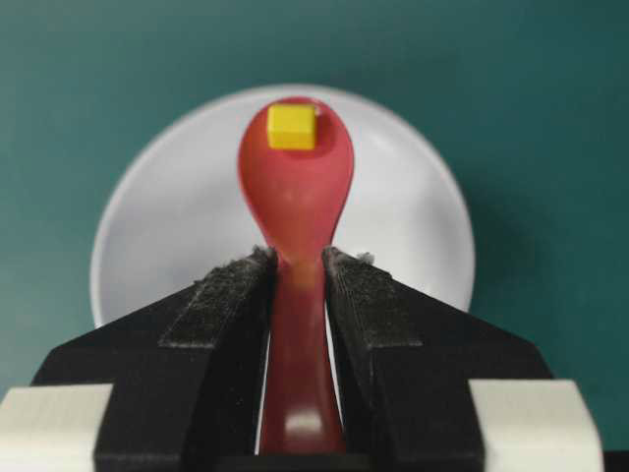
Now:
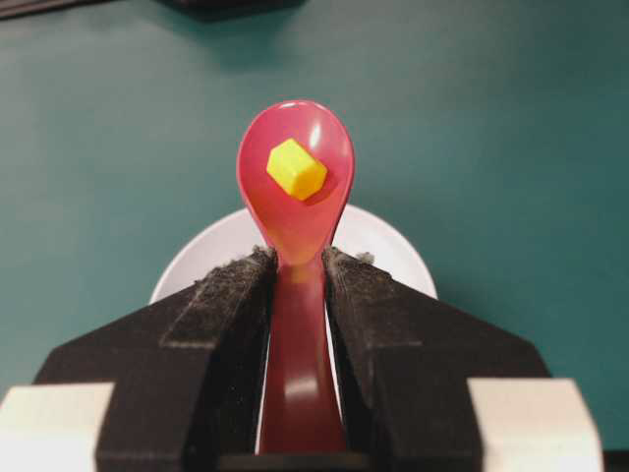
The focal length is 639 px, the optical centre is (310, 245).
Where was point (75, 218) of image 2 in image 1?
[13, 106]
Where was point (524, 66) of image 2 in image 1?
out of view
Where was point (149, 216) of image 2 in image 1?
[105, 102]
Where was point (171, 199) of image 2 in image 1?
[130, 78]
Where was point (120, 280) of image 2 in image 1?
[73, 188]
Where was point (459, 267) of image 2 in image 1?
[493, 167]
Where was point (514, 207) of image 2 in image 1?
[565, 84]
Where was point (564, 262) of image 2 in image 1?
[626, 157]
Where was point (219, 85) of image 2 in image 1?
out of view
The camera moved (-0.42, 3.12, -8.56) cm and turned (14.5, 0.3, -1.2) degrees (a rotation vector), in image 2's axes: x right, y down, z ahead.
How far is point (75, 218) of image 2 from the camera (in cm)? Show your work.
In image 1: (13, 106)
Lens distortion: small
Without the rotation = (13, 106) rotated by (-14.5, -0.3, 1.2) degrees = (17, 264)
Parallax in x = 17 - 75 = -58 px
Pixels from centre = 17 - 310 = -293 px
Depth = (focal length × move right - pixels from centre × move ahead) / parallax = (639 × (-0.42) - (-293) × (-8.56)) / (-58) = (-268.38 - 2508.08) / (-58) = -2776.46 / (-58) = 47.9 cm
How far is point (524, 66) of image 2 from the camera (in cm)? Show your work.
In image 1: out of view, so can't triangulate
Depth by eye ≈ 53.2 cm
